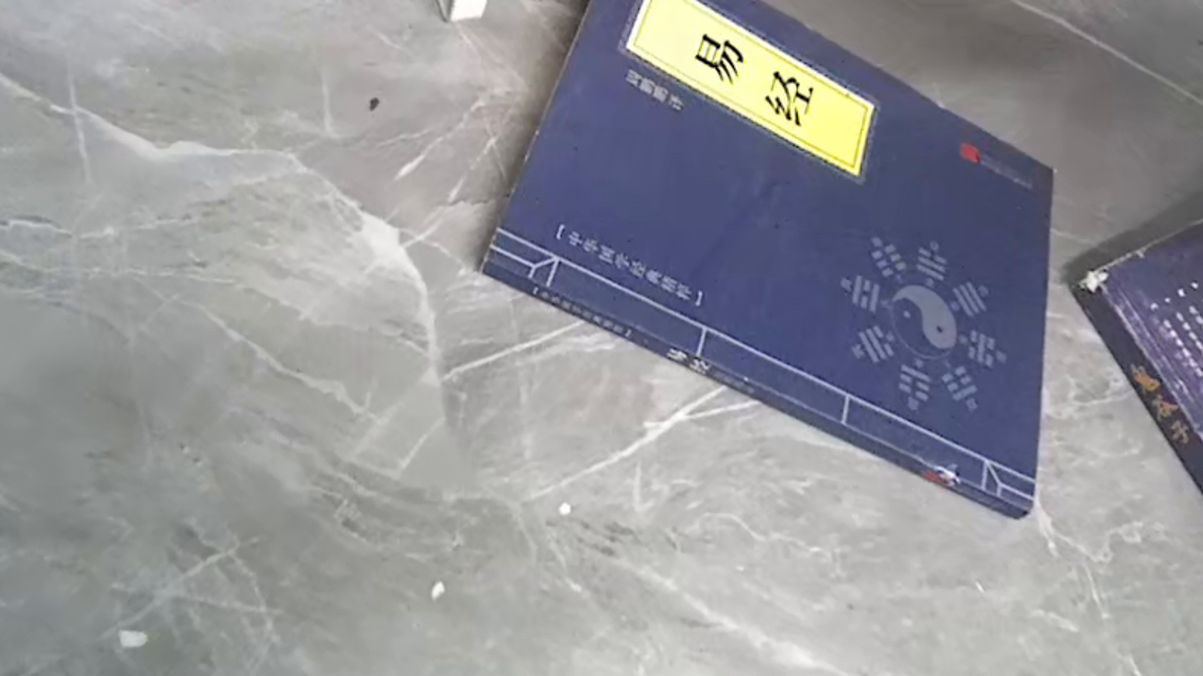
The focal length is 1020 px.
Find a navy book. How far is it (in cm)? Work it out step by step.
Location: (762, 212)
Edges: (551, 101), (1042, 328)
Size in the image = √((1042 − 551)² + (328 − 101)²) = 541 px
Real size ≈ 18.4 cm
Depth = focal length × real size ÷ size in the image = 1020 × 18.4 ÷ 541 = 34.7 cm
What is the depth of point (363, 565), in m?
0.256
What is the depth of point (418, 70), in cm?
33.3
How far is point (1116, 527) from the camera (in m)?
0.339
